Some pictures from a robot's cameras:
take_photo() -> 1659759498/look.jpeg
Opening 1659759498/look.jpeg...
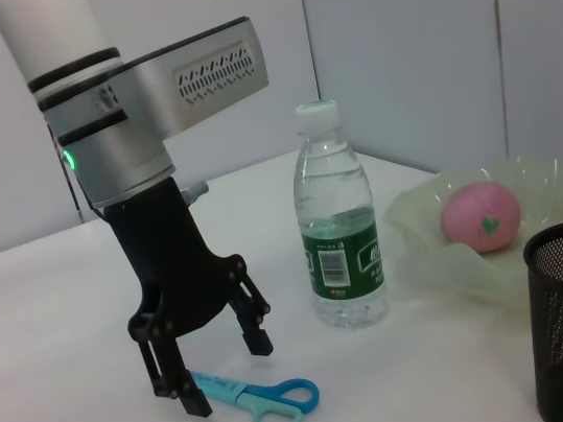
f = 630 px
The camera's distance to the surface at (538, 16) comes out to 23 inches.
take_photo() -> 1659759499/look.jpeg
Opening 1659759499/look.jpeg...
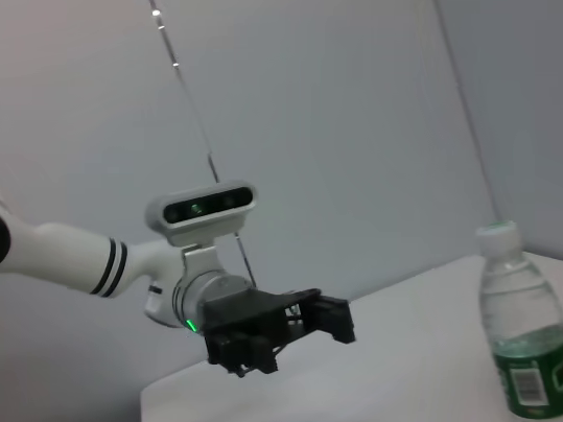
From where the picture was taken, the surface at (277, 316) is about 20 inches away.
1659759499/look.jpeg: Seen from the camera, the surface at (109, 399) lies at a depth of 35 inches.
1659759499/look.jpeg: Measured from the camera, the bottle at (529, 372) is 19 inches away.
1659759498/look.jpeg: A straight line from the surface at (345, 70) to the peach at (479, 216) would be 17 inches long.
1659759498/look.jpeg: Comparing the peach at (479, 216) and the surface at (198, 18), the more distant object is the surface at (198, 18).
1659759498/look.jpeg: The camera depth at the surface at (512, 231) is 22 inches.
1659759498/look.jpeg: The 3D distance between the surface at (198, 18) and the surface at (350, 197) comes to 21 inches.
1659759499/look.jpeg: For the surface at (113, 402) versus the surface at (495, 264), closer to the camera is the surface at (495, 264).
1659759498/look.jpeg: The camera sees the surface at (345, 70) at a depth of 36 inches.
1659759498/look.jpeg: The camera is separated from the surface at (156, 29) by 34 inches.
